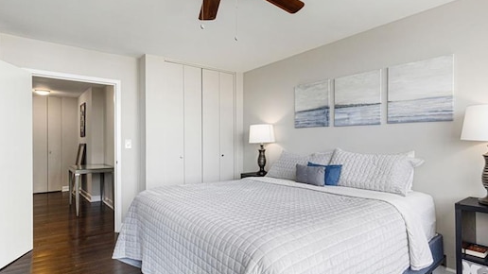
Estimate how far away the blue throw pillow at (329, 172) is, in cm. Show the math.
Endpoints: (307, 165), (342, 168)
Real size ≈ 35.5 cm
Apparent size = √((342 - 307)² + (168 - 165)²) = 35 px
Focal length ≈ 280 px
Distance = focal length × real size / apparent size = 280 × 35.5 / 35 = 284.0 cm
